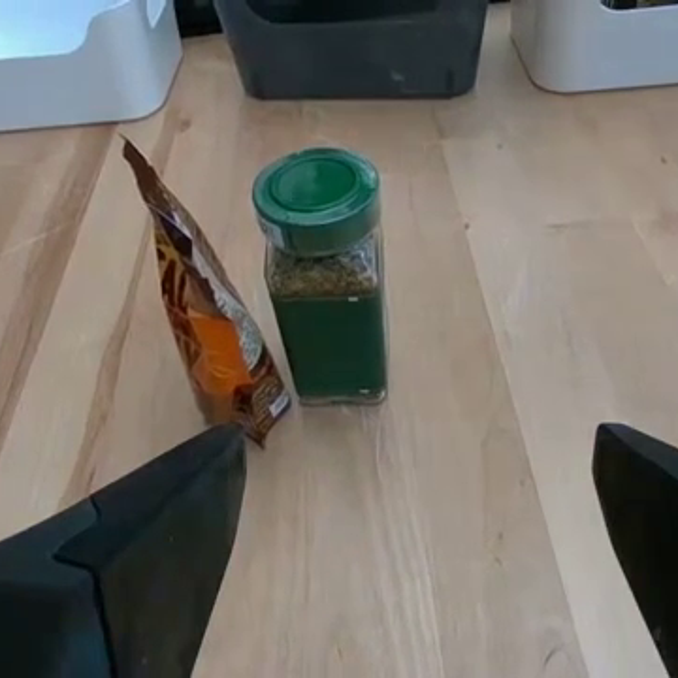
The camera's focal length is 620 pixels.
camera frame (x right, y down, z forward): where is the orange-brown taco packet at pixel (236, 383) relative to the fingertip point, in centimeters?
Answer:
(-6.0, -0.2, 13.0)
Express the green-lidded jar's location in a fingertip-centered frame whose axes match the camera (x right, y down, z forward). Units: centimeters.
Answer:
(-2.7, -6.9, 10.1)
